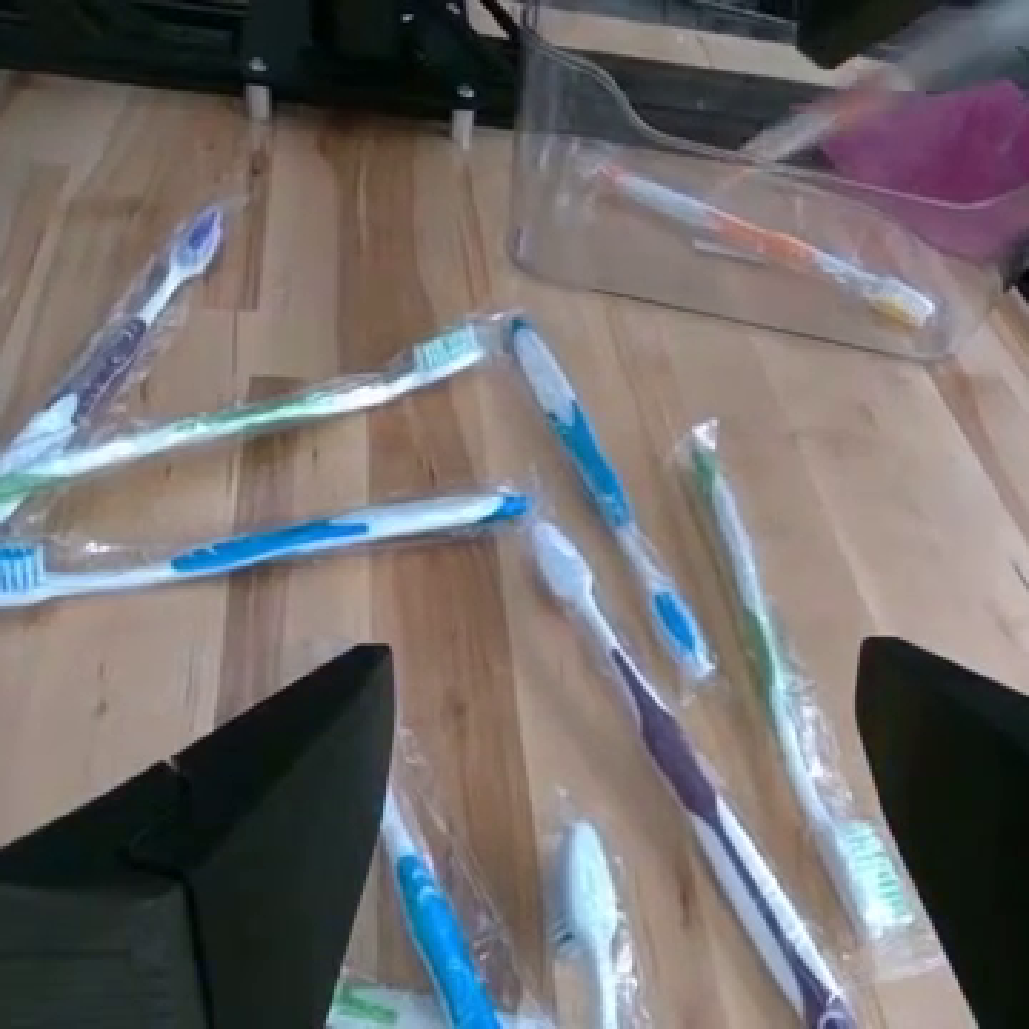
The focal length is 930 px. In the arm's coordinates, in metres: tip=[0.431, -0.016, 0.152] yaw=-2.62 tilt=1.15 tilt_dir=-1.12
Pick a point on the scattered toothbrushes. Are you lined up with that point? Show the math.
Scattered toothbrushes: pixel (221, 555)
Where the gripper would land if lowered vertically: below the picture
Error right in the picture: about -0.095 m
Error up in the picture: about 0.133 m
Picture right, in the arm's axes = (cos(yaw), sin(yaw)) = (cos(-2.62), sin(-2.62)) = (-0.867, -0.498)
Picture up, in the arm's axes = (-sin(yaw), cos(yaw)) = (0.498, -0.867)
Move = error right * picture right + error up * picture up = -0.095 * (-0.867, -0.498) + 0.133 * (0.498, -0.867) = (0.149, -0.068) m
New position = tip + move = (0.431, -0.016) + (0.149, -0.068) = (0.580, -0.084) m
Length of the move = sqrt(0.149^2 + (-0.068)^2) = 0.164 m
Lined up (within 0.02 m)? 0.164 >= 0.02, so no
